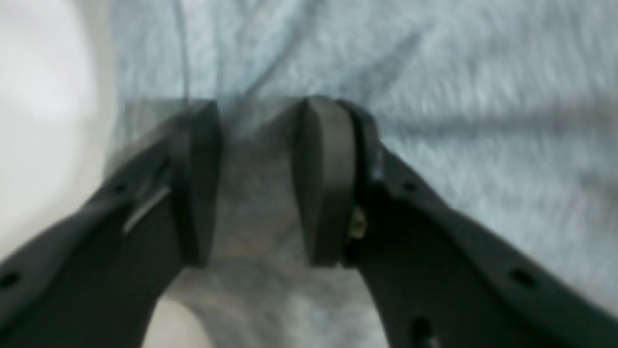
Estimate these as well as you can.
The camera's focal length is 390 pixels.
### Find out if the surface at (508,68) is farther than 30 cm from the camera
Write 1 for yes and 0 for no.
0

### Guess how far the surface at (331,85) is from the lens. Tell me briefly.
12 cm, roughly.

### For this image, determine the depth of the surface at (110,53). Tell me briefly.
12 cm, roughly.

